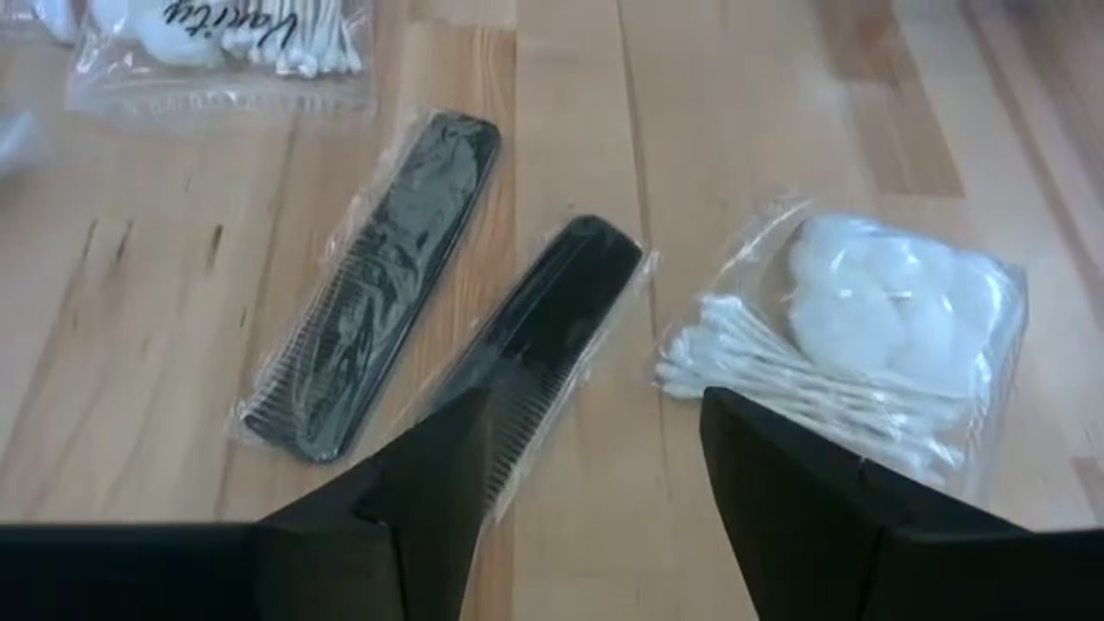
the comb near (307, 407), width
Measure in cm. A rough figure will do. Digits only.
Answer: 3
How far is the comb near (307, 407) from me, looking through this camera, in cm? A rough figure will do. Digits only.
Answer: 15
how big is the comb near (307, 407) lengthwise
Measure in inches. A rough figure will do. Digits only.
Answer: 5
